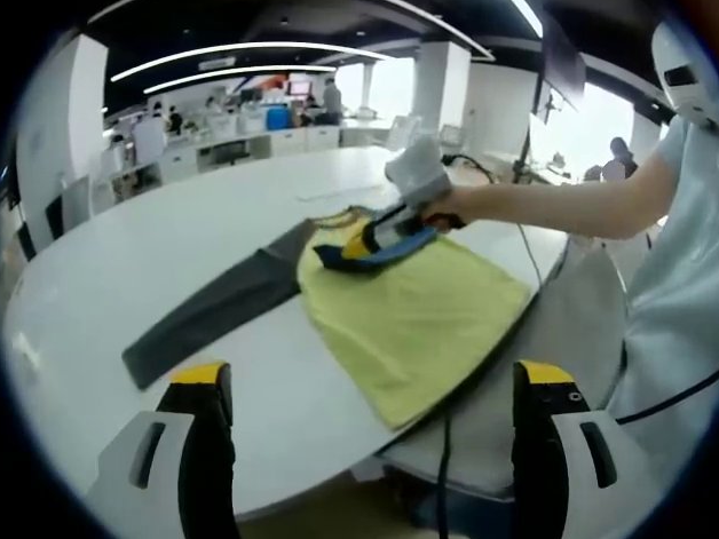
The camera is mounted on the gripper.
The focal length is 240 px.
The scene depth at the surface at 386,124 is 317.8 cm.
Between the surface at 255,156 and the surface at 181,347, the one that comes first in depth is the surface at 181,347.
Relative to the camera, the surface at 175,163 sits at a depth of 162.8 cm.
In this image, the depth of the surface at 357,160 is roughly 104.2 cm.
